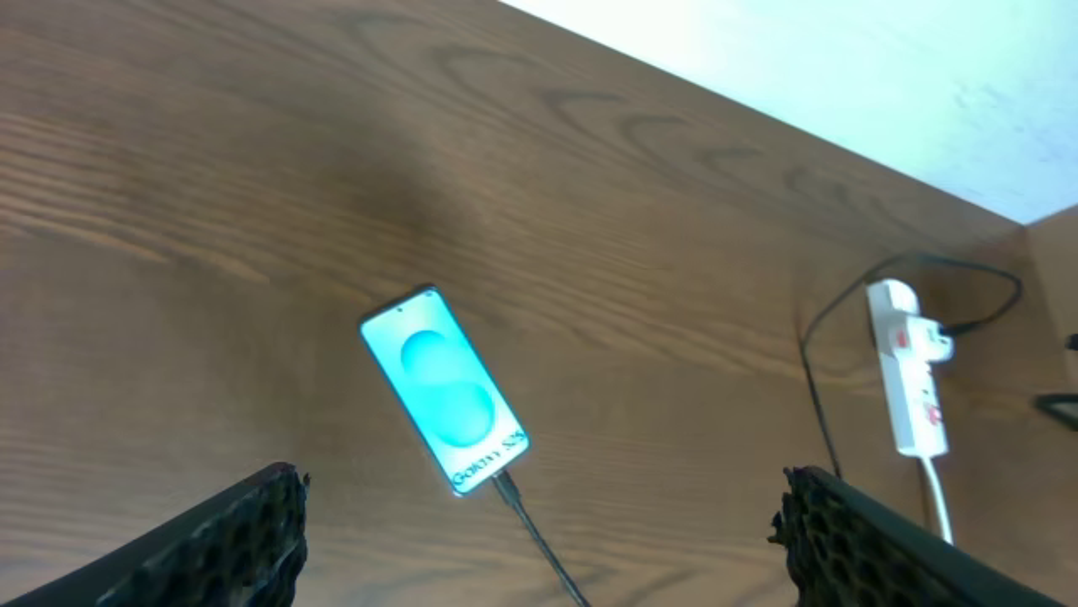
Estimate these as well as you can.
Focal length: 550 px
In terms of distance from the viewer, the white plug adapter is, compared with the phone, farther.
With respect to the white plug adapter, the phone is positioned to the left in the frame.
